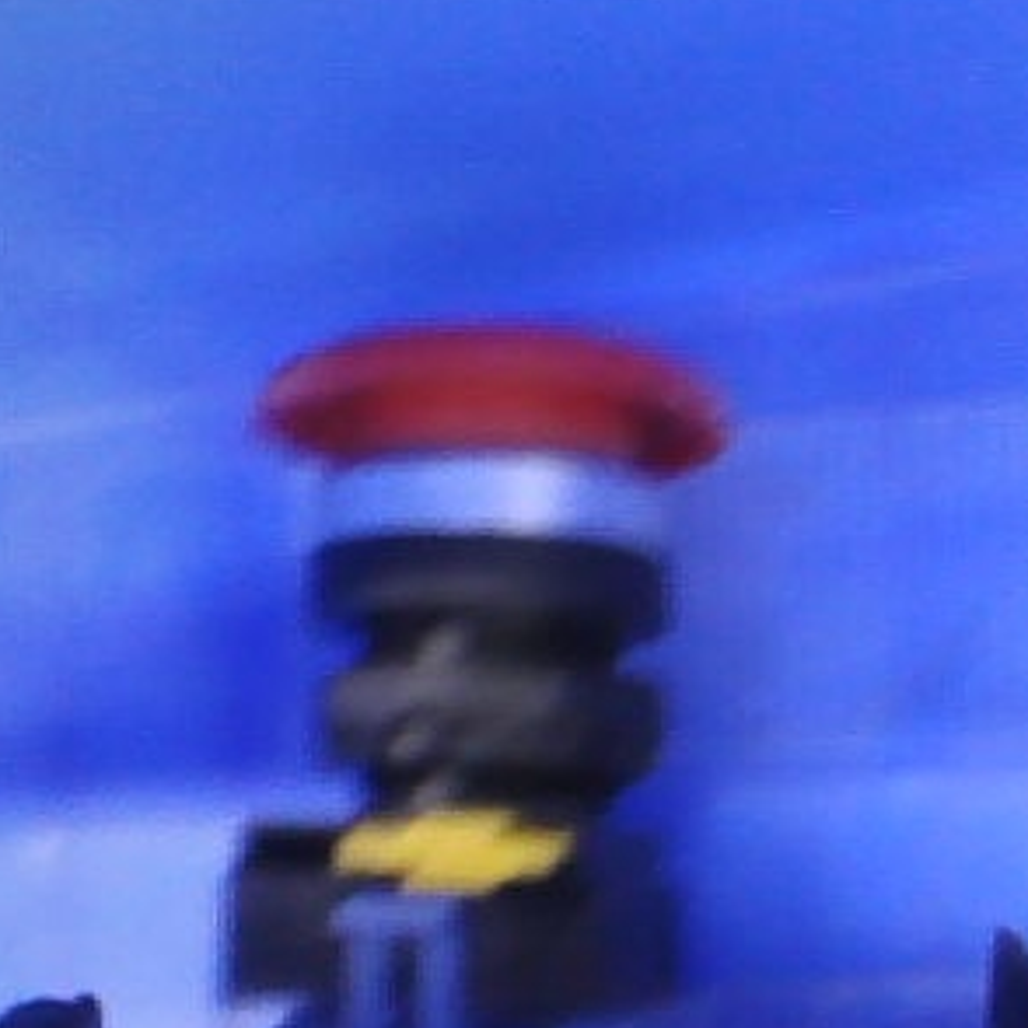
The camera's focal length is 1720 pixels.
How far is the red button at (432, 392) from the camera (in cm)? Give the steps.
True size ≈ 3.5 cm
Edges: (271, 386), (719, 405)
Apparent size = √((719 − 271)² + (405 − 386)²) = 448 px
Distance from the camera = focal length × true size ÷ apparent size = 1720 × 3.5 ÷ 448 = 13.4 cm
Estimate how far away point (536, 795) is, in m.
0.128
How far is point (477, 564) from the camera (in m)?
0.129
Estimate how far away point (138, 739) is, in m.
0.175
